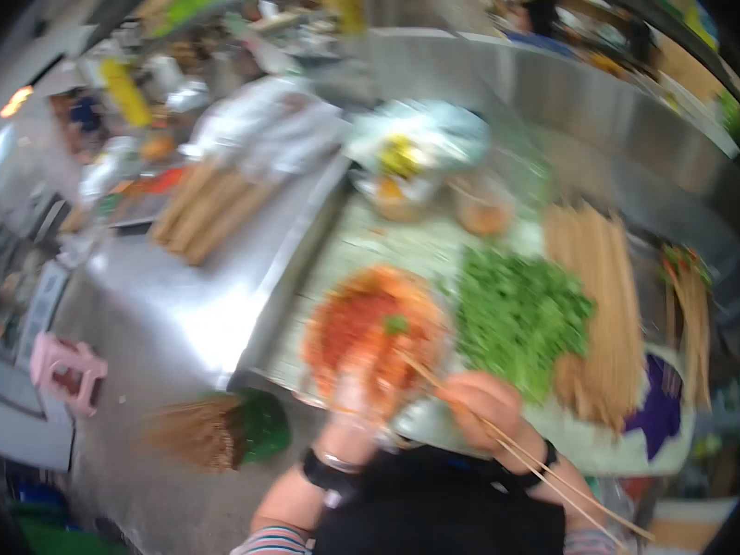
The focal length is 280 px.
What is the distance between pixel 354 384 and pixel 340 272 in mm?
254

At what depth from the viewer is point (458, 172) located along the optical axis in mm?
440

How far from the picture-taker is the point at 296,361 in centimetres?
44.9

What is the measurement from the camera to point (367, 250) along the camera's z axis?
550mm

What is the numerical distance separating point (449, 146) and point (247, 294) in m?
0.43

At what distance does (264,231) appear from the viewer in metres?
0.47

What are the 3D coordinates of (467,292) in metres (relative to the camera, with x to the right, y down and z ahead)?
(0.161, 0.025, 0.448)

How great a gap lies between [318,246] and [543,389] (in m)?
0.47

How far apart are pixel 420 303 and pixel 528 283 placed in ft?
0.60

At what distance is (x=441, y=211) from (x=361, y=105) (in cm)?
26.7

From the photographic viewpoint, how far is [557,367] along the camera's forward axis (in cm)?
36.0

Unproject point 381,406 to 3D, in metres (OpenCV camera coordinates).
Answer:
(0.014, 0.149, 0.306)

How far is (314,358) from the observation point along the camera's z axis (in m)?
0.40

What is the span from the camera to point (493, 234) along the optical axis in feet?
1.66

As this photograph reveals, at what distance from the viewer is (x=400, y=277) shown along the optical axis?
17.04 inches

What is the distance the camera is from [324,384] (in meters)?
0.37

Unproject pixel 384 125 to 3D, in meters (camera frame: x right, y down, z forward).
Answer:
(0.027, -0.272, 0.456)
